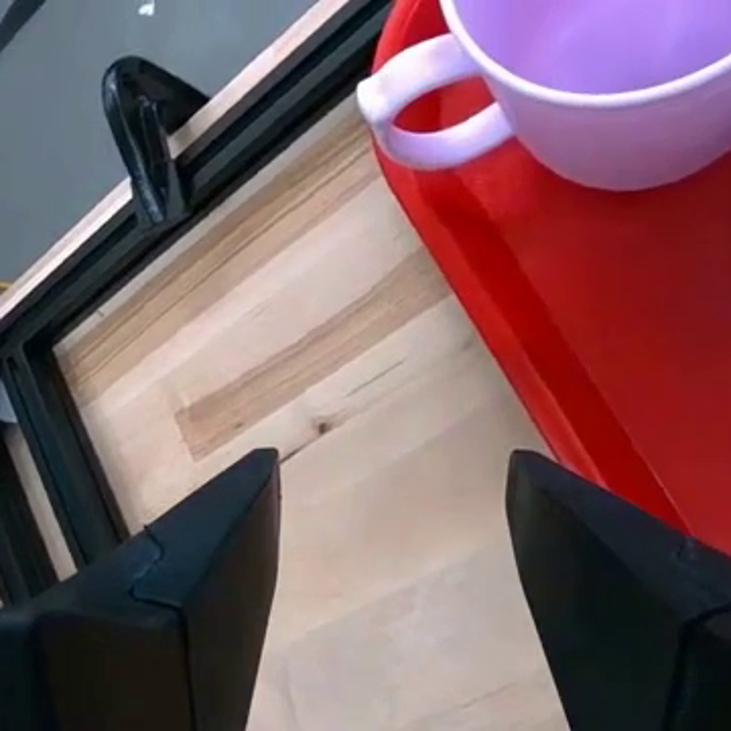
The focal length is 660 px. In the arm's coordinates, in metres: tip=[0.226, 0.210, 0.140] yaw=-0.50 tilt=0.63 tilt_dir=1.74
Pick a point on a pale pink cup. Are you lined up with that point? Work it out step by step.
Pale pink cup: pixel (685, 90)
Spot straight below the gripper: (534, 470)
Offset right in the image ≈ 0.049 m
Offset up in the image ≈ 0.081 m
Image right, in the arm's axes = (cos(yaw), sin(yaw)) = (cos(-0.50), sin(-0.50)) = (0.878, -0.479)
Image up, in the arm's axes = (-sin(yaw), cos(yaw)) = (0.479, 0.878)
Move = offset right * image right + offset up * image up = 0.049 * (0.878, -0.479) + 0.081 * (0.479, 0.878) = (0.082, 0.048) m
Target = tip + move = (0.226, 0.210) + (0.082, 0.048) = (0.308, 0.258) m
Length of the move = sqrt(0.082^2 + 0.048^2) = 0.095 m
Lined up (within 0.02 m)? 0.095 >= 0.02, so no
